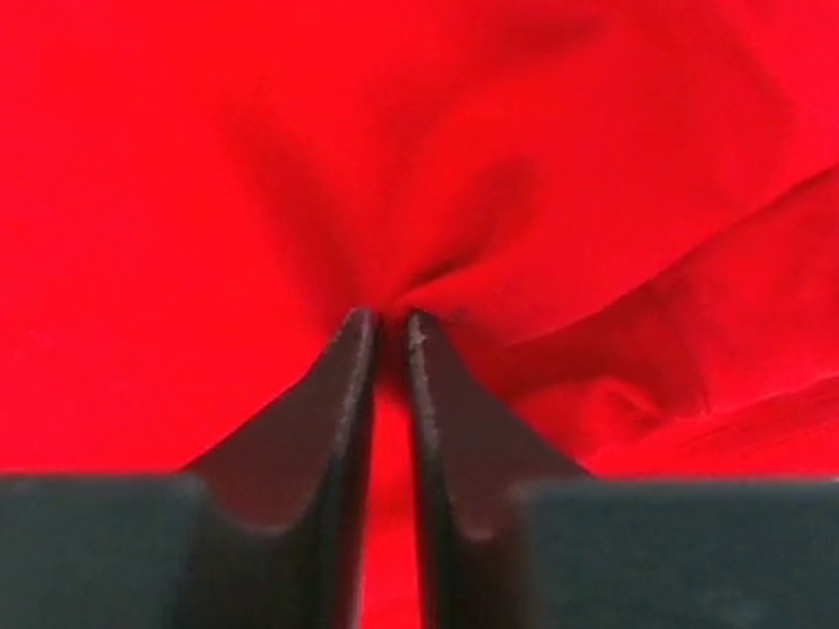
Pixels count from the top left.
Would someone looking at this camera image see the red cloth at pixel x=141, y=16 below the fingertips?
no
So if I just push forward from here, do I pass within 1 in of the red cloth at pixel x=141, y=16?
no
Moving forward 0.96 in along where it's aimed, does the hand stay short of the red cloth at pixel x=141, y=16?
yes
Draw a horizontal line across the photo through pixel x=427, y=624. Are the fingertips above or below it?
above
